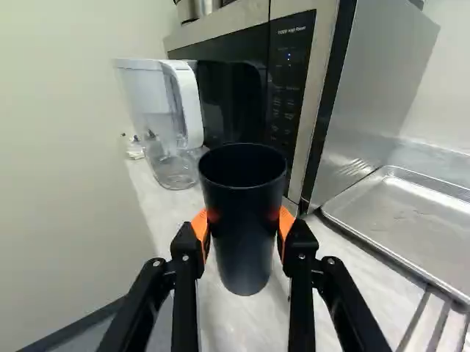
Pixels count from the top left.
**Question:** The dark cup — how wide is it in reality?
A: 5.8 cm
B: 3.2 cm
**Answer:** A

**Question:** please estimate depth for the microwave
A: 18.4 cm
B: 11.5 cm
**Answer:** A

